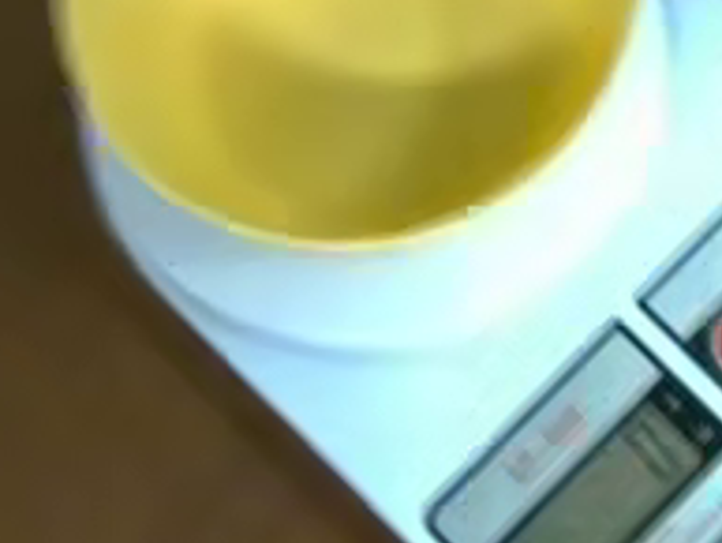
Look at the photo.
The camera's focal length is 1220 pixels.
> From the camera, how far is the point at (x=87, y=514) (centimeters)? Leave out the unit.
32.4
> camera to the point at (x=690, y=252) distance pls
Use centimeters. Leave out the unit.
29.2
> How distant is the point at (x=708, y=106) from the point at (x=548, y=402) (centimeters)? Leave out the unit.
8.4
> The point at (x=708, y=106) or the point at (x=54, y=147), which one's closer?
point at (x=708, y=106)
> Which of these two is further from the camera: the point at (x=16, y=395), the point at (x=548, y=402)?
point at (x=16, y=395)
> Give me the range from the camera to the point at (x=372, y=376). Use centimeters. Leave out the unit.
29.6
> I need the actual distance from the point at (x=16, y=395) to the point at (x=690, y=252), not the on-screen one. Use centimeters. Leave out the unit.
18.2
